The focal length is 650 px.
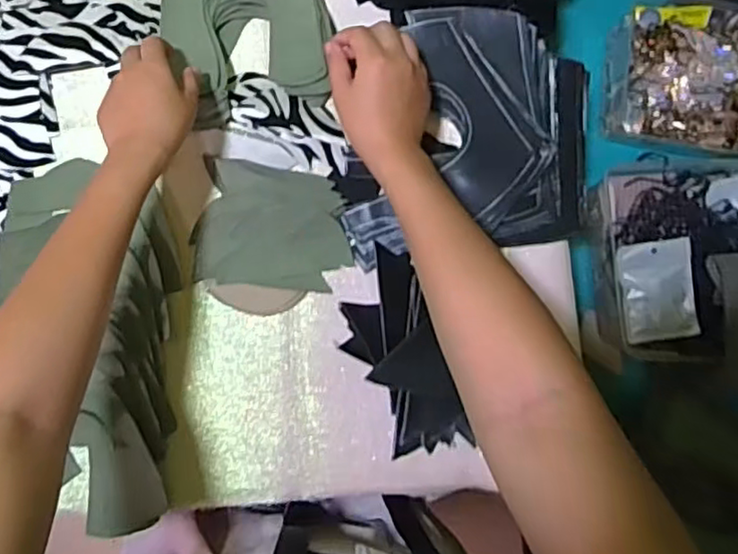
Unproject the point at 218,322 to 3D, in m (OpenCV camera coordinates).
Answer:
(-0.136, 0.039, 0.568)

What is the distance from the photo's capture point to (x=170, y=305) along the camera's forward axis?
1.831 feet

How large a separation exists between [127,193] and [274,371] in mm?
235

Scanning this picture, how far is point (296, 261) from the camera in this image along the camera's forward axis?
57.0 centimetres

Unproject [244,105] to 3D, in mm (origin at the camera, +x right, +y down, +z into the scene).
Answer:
(-113, -156, 562)

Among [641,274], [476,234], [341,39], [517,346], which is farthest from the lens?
[641,274]

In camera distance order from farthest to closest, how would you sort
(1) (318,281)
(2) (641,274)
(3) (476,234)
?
(2) (641,274) > (1) (318,281) > (3) (476,234)

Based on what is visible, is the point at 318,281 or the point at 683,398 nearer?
the point at 318,281

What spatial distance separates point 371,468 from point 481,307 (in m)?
0.241

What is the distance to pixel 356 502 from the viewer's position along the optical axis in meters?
0.676

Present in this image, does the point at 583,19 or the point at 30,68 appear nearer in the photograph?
the point at 30,68

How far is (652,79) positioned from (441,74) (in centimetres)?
27.5

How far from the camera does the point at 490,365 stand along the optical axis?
39.8cm

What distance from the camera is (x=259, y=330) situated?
1.893 ft

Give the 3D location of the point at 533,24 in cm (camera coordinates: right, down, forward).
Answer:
(14.2, -22.4, 57.6)

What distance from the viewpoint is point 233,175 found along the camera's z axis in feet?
1.781

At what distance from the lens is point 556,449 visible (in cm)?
35.9

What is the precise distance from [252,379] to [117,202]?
23.5 cm

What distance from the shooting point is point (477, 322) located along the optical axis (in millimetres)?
409

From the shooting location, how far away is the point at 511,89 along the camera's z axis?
576 mm

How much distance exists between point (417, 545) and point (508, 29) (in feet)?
1.461

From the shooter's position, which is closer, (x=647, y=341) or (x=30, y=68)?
(x=30, y=68)

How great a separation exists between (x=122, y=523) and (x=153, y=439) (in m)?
0.069
